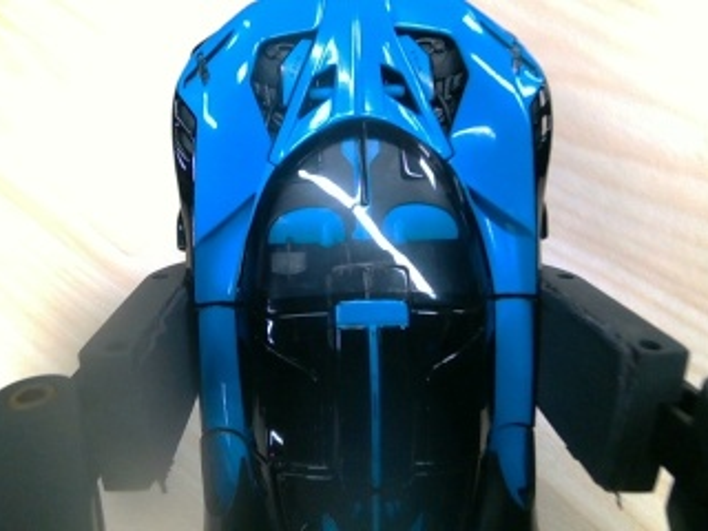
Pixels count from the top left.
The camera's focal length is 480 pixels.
By my estimate, the point at (237, 357) is 7.3 cm from the camera.
The estimated depth of the car seen at (359, 222) from the camera is 7.3 cm.
The car seen at (359, 222) lies at a distance from the point at (552, 405) of about 4.5 cm.
The point at (664, 257) lies at roughly 15.4 cm from the camera.
